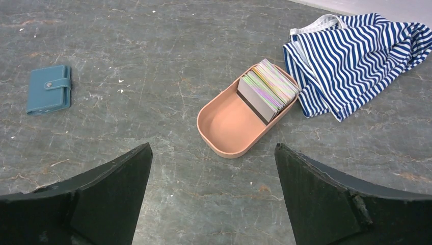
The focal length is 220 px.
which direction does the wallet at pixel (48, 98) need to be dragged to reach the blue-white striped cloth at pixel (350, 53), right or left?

Right.

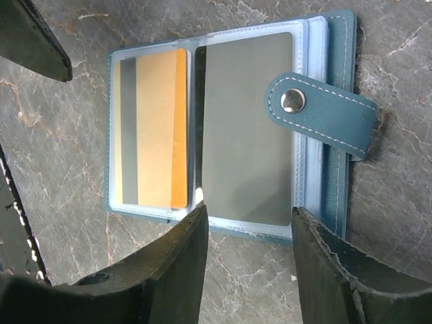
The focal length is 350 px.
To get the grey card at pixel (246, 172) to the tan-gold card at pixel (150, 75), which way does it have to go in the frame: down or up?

Up.

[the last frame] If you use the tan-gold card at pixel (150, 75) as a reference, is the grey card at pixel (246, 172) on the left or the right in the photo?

Right.

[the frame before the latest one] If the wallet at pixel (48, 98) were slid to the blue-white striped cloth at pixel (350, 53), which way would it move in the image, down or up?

Up.

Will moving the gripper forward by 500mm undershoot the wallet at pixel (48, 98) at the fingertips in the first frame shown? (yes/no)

No.

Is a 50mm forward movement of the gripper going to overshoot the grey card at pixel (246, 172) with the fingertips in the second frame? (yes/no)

Yes.

